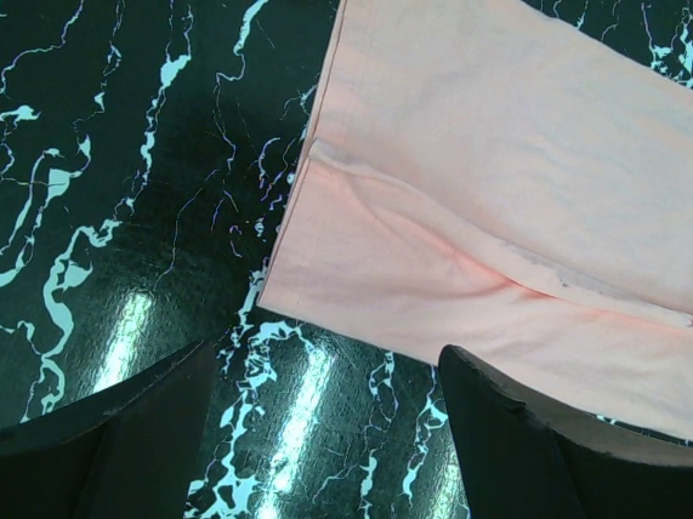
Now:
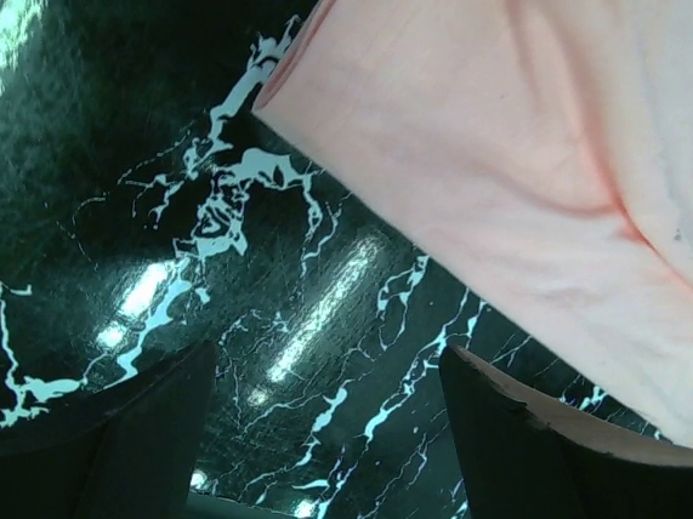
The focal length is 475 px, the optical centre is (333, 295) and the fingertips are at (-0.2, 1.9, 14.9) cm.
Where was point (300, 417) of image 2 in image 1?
[349, 485]
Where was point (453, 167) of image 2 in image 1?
[375, 296]
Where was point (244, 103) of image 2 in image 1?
[253, 303]
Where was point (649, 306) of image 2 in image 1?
[597, 338]
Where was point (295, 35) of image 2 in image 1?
[268, 264]
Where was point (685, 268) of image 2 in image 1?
[593, 303]
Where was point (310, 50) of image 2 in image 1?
[273, 268]
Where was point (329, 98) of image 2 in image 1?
[289, 286]
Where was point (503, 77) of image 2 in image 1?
[385, 242]
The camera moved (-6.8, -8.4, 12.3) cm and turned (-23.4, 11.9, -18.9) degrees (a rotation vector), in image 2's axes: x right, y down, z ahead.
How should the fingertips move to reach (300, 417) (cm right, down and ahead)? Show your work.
In image 1: (349, 485)
Lens distortion: small
Without the rotation = (349, 485) rotated by (23.4, -11.9, 18.9) degrees = (223, 266)
Disparity in y = 266 − 417 = -151 px
Pixels from centre = 266 − 295 = -29 px
Depth = (focal length × move down − pixels from centre × move ahead) / disparity = (475 × (-8.4) − (-29) × 12.3) / (-151) = (-3990 − (-356.7)) / (-151) = -3633.3 / (-151) = 24.1 cm
Right of the camera = (x − centre x) × depth / focal length = (300 − 333) × 24.1 / 475 = -1.7 cm
Down from the camera = (y − centre y) × depth / focal length = (417 − 295) × 24.1 / 475 = 6.2 cm
From the fingertips = (right, down, depth) − fingertips = (-1.7, 6.2, 24.1) − (-0.2, 1.9, 14.9) = (-1.5, 4.3, 9.2) cm
Between the fingers? no
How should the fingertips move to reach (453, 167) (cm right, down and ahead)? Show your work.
In image 1: (375, 296)
Lens distortion: small
Without the rotation = (375, 296) rotated by (23.4, -11.9, 18.9) degrees = (307, 92)
Disparity in x = 307 − 453 = -146 px
Pixels from centre = 307 − 333 = -26 px
Depth = (focal length × move right − pixels from centre × move ahead) / disparity = (475 × (-6.8) − (-26) × 12.3) / (-146) = (-3230 − (-319.8)) / (-146) = -2910.2 / (-146) = 19.9 cm
Right of the camera = (x − centre x) × depth / focal length = (453 − 333) × 19.9 / 475 = 5.0 cm
Down from the camera = (y − centre y) × depth / focal length = (167 − 295) × 19.9 / 475 = -5.4 cm
From the fingertips = (right, down, depth) − fingertips = (5.0, -5.4, 19.9) − (-0.2, 1.9, 14.9) = (5.2, -7.3, 5.0) cm
Between the fingers? no
